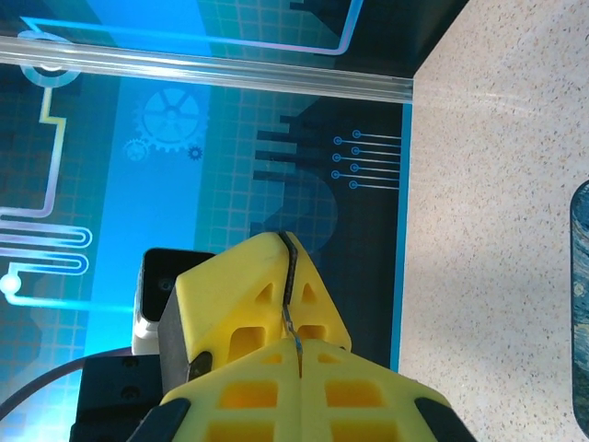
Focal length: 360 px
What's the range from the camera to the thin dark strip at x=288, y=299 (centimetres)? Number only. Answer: 10.1
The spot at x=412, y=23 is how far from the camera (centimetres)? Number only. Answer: 58.4
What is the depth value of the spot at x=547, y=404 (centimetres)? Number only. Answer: 29.3
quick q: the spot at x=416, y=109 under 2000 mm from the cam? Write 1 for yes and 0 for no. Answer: 1
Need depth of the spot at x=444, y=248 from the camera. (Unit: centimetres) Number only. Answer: 50.3
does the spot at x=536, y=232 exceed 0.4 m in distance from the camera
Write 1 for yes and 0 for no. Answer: 0
